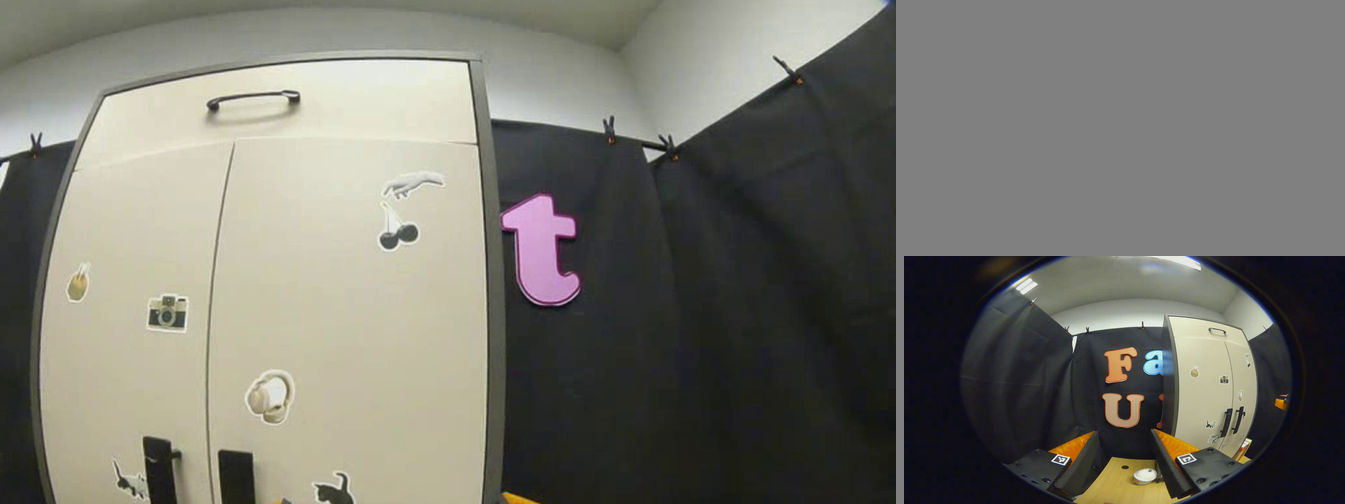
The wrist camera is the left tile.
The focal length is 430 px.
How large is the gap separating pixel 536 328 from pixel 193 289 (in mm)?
686

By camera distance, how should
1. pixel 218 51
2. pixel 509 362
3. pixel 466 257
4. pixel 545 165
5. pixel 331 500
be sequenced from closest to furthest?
pixel 331 500 < pixel 466 257 < pixel 509 362 < pixel 545 165 < pixel 218 51

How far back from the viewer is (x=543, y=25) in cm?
208.9

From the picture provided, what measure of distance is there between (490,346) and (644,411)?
2.244 ft

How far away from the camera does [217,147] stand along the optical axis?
0.429 m

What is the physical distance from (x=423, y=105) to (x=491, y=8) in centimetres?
202.1

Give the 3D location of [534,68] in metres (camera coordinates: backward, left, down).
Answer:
(-1.877, -0.460, -1.043)

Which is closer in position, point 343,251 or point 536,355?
point 343,251

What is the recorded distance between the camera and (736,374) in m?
0.743

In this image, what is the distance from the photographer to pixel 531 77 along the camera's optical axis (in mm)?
1839

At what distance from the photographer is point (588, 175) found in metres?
1.056

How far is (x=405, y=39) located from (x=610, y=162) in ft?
4.173

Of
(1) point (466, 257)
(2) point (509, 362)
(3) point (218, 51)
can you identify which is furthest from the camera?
(3) point (218, 51)

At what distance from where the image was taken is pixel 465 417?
13.92 inches

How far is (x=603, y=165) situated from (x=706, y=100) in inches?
38.97

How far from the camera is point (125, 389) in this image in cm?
31.3

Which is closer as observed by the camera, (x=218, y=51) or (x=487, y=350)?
(x=487, y=350)

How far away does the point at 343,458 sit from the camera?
12.48 inches

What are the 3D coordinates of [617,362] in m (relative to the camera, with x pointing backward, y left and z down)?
(-0.861, -0.392, 0.266)

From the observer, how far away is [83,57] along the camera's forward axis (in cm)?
123.8

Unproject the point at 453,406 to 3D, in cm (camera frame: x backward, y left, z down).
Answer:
(-35.5, -0.8, 15.8)

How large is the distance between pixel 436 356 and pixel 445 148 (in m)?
0.254

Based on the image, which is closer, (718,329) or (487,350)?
(487,350)
